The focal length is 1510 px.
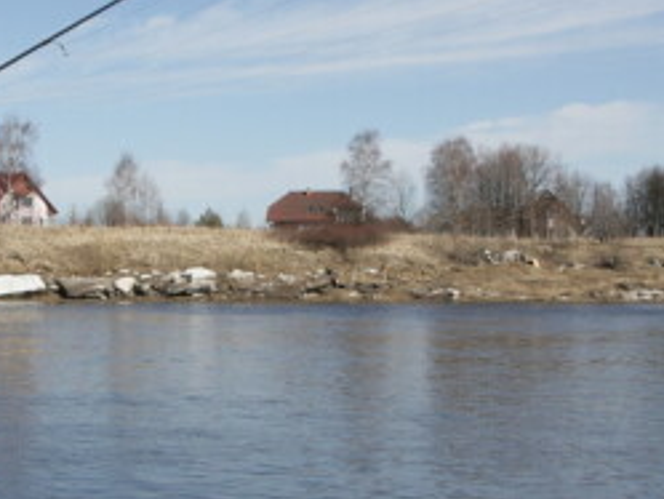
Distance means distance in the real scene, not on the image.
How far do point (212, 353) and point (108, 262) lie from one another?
30143mm

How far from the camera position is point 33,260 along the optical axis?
60.9 m

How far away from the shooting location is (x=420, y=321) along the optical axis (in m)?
46.2

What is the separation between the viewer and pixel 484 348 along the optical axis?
1396 inches

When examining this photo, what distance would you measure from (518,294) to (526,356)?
1112 inches

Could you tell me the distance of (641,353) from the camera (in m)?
34.3

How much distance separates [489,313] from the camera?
5204cm

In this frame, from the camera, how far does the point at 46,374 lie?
26668 mm

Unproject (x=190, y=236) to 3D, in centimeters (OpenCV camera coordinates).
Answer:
(-639, -60, 6792)

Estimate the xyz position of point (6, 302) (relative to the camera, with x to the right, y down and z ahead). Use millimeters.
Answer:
(-12132, 1992, 55431)

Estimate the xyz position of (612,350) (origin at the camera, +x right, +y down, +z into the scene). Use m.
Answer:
(6.27, 2.30, 34.95)

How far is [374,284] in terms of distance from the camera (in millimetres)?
61309

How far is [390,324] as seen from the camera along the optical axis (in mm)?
44688

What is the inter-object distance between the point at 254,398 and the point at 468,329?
66.0ft

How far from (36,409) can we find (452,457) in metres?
6.78

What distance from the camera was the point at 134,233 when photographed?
2656 inches
